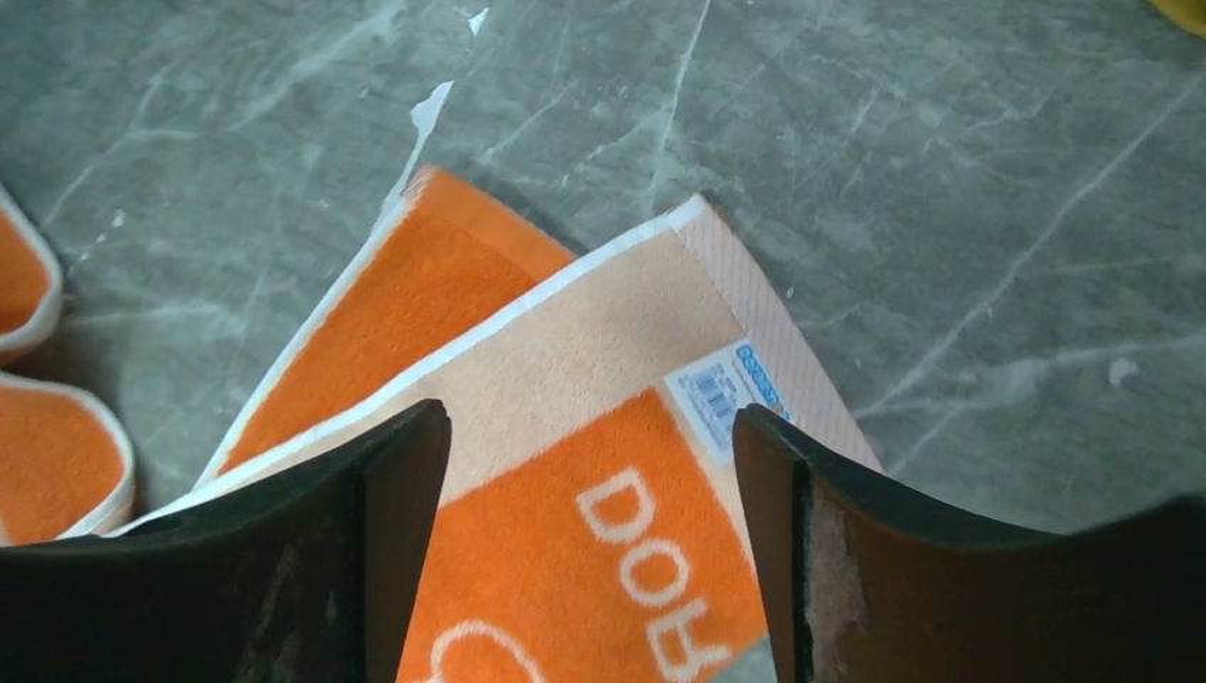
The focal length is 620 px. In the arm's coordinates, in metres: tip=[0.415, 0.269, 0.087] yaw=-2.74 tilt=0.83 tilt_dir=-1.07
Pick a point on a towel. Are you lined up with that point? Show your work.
Towel: at (64, 444)
Going straight down, the gripper lands at: (622, 381)
Gap right in the picture ≈ -0.221 m
Gap up in the picture ≈ -0.027 m
Picture right, in the arm's axes = (cos(yaw), sin(yaw)) = (cos(-2.74), sin(-2.74)) = (-0.920, -0.391)
Picture up, in the arm's axes = (-sin(yaw), cos(yaw)) = (0.391, -0.920)
Move = gap right × picture right + gap up × picture up = -0.221 × (-0.920, -0.391) + (-0.027) × (0.391, -0.920) = (0.193, 0.111) m
New position = tip + move = (0.415, 0.269) + (0.193, 0.111) = (0.608, 0.380) m
Distance to move = √(0.193² + 0.111²) = 0.223 m
Lined up (within 0.02 m)? 0.223 ≥ 0.02, so no
